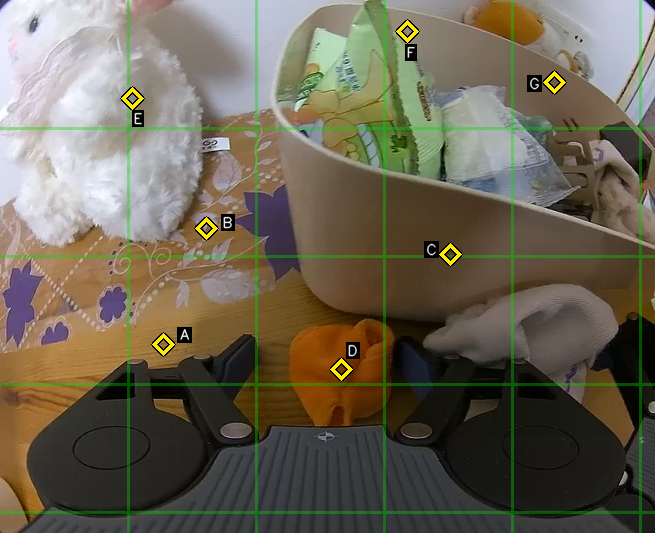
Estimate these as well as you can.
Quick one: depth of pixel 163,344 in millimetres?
161
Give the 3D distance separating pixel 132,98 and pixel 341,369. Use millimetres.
181
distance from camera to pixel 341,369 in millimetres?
128
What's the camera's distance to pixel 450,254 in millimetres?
92
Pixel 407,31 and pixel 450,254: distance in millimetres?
201
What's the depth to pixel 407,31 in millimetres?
175
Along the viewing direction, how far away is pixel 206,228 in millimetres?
200
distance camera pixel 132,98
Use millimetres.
123
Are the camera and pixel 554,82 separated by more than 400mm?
No
